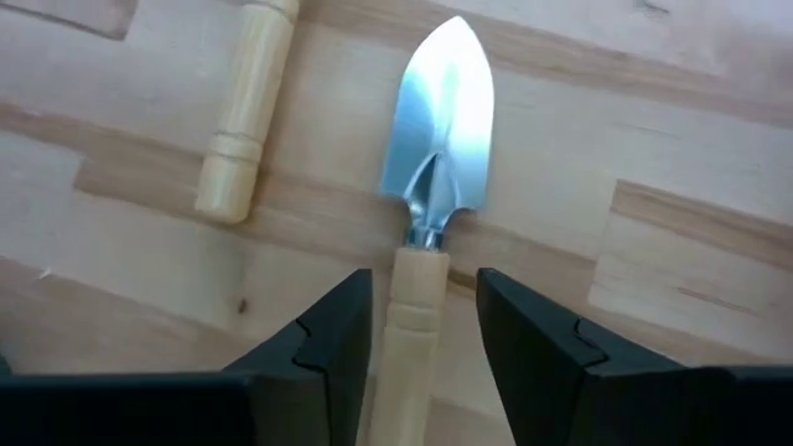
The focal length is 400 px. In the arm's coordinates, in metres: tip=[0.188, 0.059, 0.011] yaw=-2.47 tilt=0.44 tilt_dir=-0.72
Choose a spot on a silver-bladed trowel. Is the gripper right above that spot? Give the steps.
Silver-bladed trowel: at (439, 146)
Going straight down, the gripper lands at: (432, 282)
Gap right in the picture ≈ 0.002 m
Gap up in the picture ≈ 0.043 m
Picture right, in the arm's axes = (cos(yaw), sin(yaw)) = (cos(-2.47), sin(-2.47)) = (-0.783, -0.622)
Picture up, in the arm's axes = (-sin(yaw), cos(yaw)) = (0.622, -0.783)
Move = gap right * picture right + gap up * picture up = 0.002 * (-0.783, -0.622) + 0.043 * (0.622, -0.783) = (0.025, -0.035) m
Target = tip + move = (0.188, 0.059) + (0.025, -0.035) = (0.213, 0.024) m
Length of the move = sqrt(0.025^2 + (-0.035)^2) = 0.043 m
Lined up (within 0.02 m)? 0.043 >= 0.02, so no
